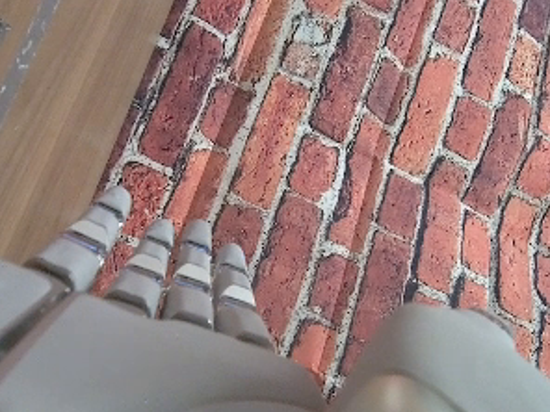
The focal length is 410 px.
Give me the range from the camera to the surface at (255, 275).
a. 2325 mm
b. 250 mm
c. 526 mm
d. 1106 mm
c.
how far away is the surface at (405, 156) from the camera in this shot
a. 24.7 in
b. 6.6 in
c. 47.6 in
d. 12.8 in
a.
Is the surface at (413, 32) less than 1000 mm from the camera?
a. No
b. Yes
b.
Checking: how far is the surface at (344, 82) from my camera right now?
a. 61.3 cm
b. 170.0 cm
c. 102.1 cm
a.
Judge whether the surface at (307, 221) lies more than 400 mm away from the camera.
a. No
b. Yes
b.
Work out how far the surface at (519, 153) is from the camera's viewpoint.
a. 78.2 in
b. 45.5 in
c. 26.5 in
c.
